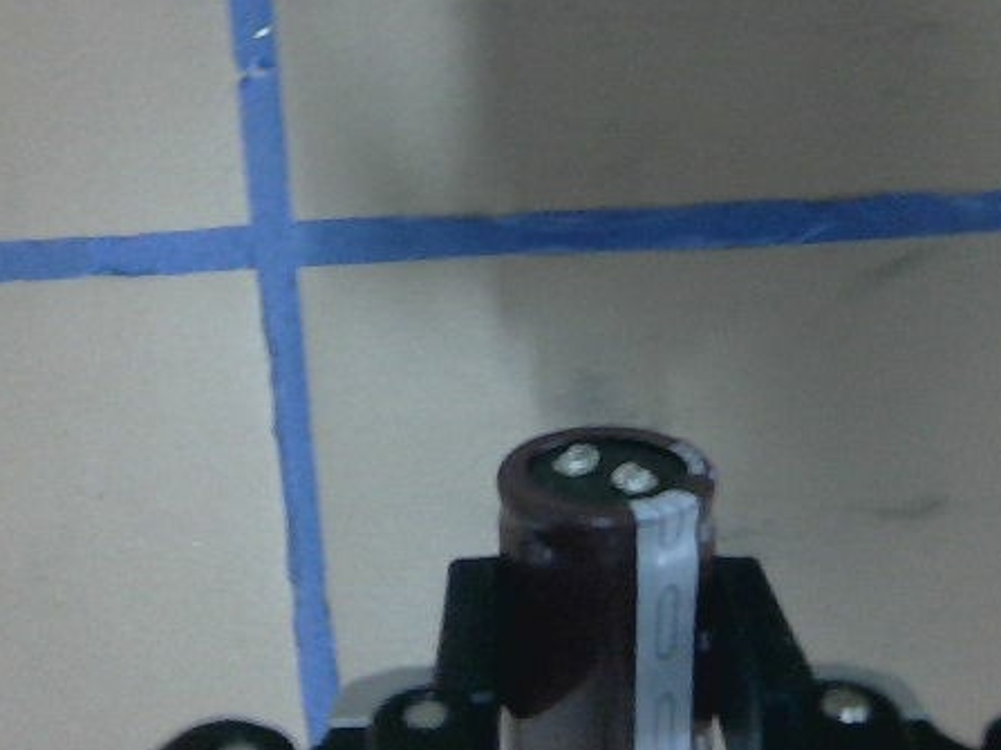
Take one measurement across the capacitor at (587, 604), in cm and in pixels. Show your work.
Real span ≈ 2.8 cm
Opposite edges: (500, 604), (699, 604)
Apparent span = 699 − 500 = 199 px
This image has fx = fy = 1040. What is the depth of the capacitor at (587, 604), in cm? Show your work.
Distance = focal length × real span ÷ apparent span = 1040 × 2.8 ÷ 199 = 14.6 cm
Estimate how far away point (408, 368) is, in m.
0.252
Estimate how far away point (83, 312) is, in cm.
24.9
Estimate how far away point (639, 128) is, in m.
0.239
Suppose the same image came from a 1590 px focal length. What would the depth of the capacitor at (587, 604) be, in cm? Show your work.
Distance = focal length × real span ÷ apparent span = 1590 × 2.8 ÷ 199 = 22.4 cm
